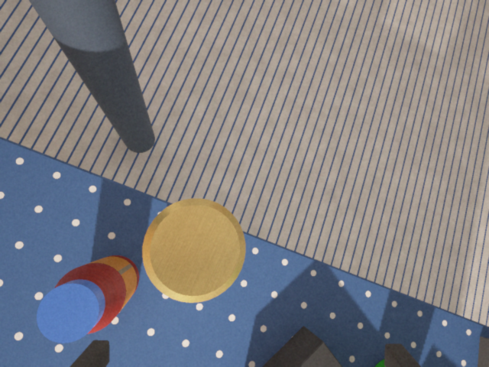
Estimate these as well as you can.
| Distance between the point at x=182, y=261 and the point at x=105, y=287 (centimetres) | 7 cm |
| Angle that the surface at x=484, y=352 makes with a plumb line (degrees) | 0 deg |
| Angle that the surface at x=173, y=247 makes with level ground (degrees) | 0 deg |
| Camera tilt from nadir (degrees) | 15 deg |
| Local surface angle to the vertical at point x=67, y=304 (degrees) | 90 deg |
